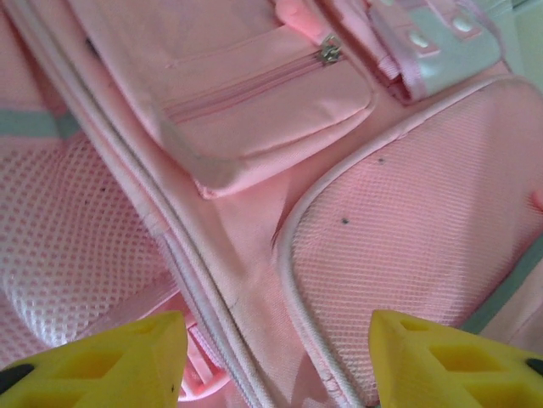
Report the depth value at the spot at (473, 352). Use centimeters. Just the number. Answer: 7.0
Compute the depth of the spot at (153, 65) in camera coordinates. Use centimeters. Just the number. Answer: 13.1
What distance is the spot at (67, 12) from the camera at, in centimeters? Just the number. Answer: 11.9
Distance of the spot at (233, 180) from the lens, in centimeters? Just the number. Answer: 12.5
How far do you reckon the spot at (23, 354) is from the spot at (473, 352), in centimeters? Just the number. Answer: 13.7
